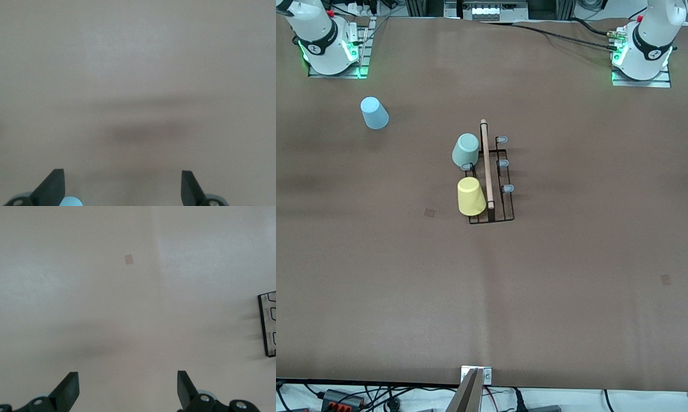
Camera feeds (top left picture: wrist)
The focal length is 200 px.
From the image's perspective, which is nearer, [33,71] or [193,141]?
[33,71]

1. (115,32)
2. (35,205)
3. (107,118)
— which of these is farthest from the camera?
(107,118)

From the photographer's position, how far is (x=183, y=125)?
0.584 metres

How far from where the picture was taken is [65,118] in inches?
22.55

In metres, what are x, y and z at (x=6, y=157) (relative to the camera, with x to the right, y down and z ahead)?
(-0.392, 0.162, 0.589)

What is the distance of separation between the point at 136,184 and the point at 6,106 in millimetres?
447

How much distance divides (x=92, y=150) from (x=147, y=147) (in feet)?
0.537

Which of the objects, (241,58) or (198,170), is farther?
(198,170)

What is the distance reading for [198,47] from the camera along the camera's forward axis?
0.546 meters

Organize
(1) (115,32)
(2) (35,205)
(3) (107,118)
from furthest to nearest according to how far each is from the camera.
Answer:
(3) (107,118) → (1) (115,32) → (2) (35,205)

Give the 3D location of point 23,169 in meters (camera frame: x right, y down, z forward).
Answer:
(-0.345, 0.201, 0.597)

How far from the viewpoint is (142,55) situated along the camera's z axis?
0.547 metres

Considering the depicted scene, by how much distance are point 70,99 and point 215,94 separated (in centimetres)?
41.5

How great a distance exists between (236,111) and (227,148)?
0.118 m

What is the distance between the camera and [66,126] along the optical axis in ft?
1.894

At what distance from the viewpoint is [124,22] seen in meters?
0.531

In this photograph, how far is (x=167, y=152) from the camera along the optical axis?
597 millimetres

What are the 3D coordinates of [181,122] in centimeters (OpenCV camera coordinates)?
(12.6, 5.6, 58.2)

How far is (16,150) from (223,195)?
651 millimetres

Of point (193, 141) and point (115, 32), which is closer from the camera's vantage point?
point (115, 32)

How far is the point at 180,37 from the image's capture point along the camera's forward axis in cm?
54.0

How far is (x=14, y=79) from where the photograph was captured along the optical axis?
1.804 ft

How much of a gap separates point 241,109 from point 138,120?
30.2 cm
